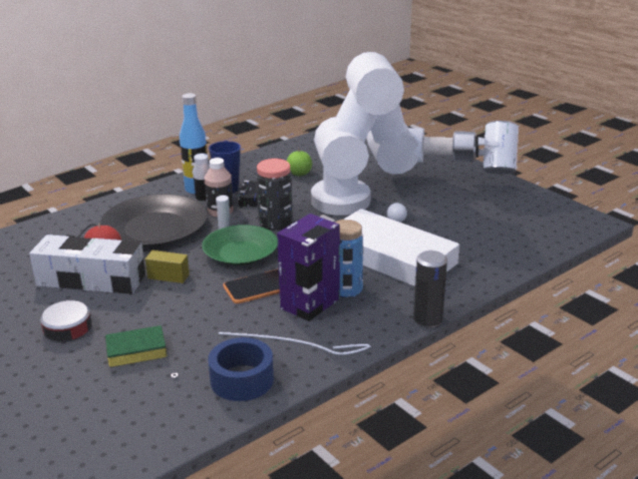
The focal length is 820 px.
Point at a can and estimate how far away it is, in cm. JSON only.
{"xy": [66, 321], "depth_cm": 142.9}
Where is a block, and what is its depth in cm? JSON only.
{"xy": [167, 266], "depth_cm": 158.4}
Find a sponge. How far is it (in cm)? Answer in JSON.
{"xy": [136, 345], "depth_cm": 138.3}
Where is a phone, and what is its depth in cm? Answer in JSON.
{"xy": [253, 286], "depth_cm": 156.8}
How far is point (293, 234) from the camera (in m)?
1.43
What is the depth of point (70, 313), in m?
1.45
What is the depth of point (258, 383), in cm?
129.1
